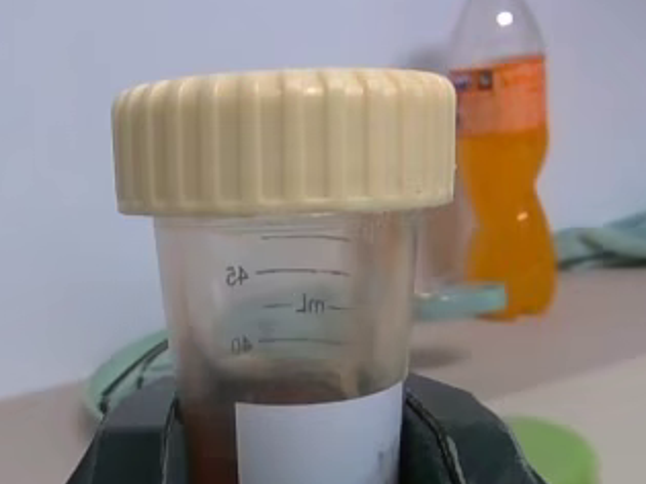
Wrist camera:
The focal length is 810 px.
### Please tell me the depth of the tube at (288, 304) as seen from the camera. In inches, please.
It's 3.0 inches away.

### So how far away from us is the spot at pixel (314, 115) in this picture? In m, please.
0.070 meters or so.

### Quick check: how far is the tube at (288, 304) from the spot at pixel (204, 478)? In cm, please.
~2.1 centimeters

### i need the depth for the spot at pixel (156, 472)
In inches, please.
Maybe 2.9 inches.

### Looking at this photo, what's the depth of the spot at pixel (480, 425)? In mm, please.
Roughly 81 millimeters.

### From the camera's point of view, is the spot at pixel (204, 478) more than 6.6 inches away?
no

